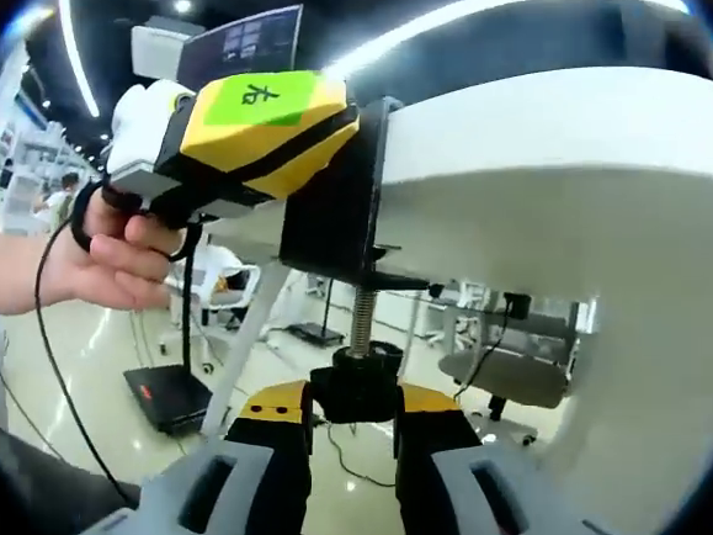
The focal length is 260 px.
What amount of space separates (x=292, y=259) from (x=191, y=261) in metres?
0.954

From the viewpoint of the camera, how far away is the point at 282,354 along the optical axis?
1.669 meters

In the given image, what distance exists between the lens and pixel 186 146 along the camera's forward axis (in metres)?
0.057

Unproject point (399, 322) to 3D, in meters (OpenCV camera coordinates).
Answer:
(0.490, 0.627, 2.901)

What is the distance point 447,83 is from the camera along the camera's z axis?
2.222 m

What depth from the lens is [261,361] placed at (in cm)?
147.7

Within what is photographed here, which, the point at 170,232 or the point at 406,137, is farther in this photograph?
the point at 170,232

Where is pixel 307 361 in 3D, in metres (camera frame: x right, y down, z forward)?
(-0.327, 0.630, 1.637)

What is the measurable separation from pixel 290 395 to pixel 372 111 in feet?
0.335

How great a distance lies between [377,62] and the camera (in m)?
2.145

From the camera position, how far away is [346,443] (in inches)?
34.03

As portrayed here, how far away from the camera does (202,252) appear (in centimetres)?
116.6

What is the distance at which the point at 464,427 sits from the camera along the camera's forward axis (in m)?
0.067

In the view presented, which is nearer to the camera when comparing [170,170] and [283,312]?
[170,170]

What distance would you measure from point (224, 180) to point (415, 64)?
295.6 cm

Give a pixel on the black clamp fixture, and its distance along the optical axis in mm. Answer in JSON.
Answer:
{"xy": [334, 202], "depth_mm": 76}

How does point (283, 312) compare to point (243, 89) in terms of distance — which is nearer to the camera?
point (243, 89)

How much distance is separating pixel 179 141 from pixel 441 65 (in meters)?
2.949

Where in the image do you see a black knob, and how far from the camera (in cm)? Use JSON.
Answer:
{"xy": [355, 379], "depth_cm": 9.4}
